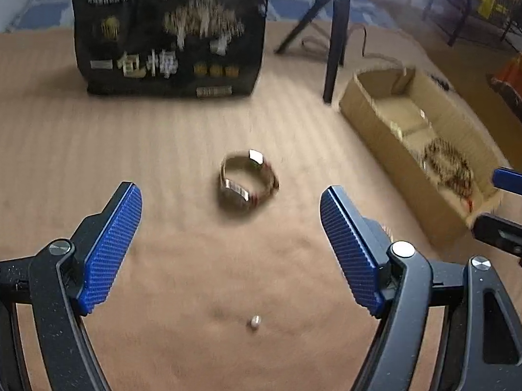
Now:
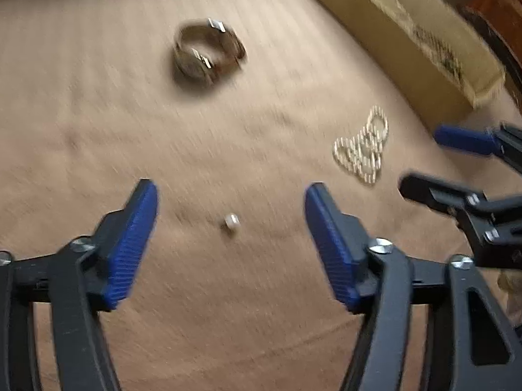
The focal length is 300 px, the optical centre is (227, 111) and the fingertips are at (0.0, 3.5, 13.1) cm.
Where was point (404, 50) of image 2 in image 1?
[414, 174]
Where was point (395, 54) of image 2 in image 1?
[407, 177]
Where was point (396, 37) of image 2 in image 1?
[409, 165]
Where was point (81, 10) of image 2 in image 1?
[138, 124]
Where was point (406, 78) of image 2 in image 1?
[416, 198]
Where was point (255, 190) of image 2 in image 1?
[276, 299]
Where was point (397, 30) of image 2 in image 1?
[410, 159]
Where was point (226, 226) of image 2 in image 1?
[251, 324]
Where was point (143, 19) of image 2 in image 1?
[193, 142]
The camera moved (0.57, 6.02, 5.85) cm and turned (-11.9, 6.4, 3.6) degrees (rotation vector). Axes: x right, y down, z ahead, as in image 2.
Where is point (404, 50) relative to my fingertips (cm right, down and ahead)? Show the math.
In image 1: (414, 174)
Lens distortion: too large to triangulate
Estimated depth ≈ 25.9 cm
Right of the camera ≈ 17.7 cm
Down from the camera ≈ -6.1 cm
From the fingertips = (right, down, depth) − fingertips = (17.7, -6.1, 25.9) − (0.0, 3.5, 13.1) = (17.7, -9.6, 12.8) cm
Is that point where the fingertips would close? no
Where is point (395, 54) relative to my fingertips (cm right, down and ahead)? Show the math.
In image 1: (407, 177)
Lens distortion: too large to triangulate
Estimated depth ≈ 27.4 cm
Right of the camera ≈ 17.5 cm
Down from the camera ≈ -5.9 cm
From the fingertips = (right, down, depth) − fingertips = (17.5, -5.9, 27.4) − (0.0, 3.5, 13.1) = (17.5, -9.4, 14.3) cm
Is that point where the fingertips would close? no
